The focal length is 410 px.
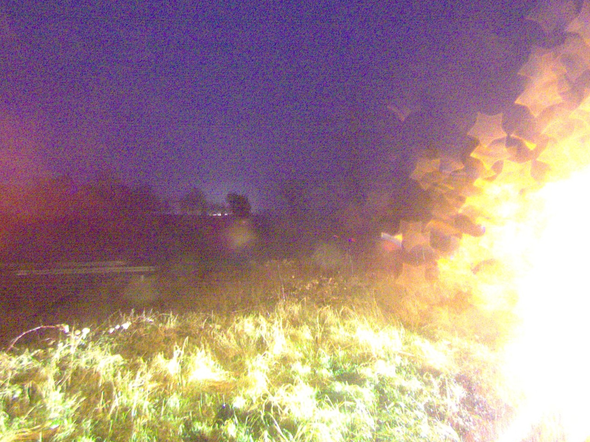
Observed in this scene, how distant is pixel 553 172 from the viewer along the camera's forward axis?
27148 millimetres

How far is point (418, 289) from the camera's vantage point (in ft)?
28.6

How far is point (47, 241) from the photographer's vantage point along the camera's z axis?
7059 cm

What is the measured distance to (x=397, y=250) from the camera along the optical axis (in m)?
57.3

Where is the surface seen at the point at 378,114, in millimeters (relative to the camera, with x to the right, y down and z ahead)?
(469, -576, 2349)

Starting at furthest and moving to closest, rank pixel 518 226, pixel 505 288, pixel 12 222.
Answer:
pixel 12 222, pixel 518 226, pixel 505 288

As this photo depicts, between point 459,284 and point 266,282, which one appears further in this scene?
point 266,282

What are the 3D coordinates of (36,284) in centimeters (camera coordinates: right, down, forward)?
(-1660, 391, 2573)

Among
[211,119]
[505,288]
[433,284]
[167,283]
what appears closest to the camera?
[211,119]

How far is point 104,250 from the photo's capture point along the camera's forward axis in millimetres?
60226

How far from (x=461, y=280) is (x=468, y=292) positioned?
2.05 meters

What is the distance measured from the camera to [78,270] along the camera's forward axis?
27.2 metres

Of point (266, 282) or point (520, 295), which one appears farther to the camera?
point (266, 282)

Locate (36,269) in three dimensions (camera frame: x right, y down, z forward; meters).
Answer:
(-17.43, 3.14, 26.98)

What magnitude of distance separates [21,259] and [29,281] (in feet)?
56.2

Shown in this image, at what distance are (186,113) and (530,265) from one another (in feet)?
47.7

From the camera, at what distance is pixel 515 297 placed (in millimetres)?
7369

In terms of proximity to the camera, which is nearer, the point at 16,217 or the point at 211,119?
the point at 211,119

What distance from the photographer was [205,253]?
51606 millimetres

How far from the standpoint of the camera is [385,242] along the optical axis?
7356 cm

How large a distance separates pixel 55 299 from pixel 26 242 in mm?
49981

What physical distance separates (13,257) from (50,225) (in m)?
41.0

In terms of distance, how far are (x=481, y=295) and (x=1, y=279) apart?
28.8 metres
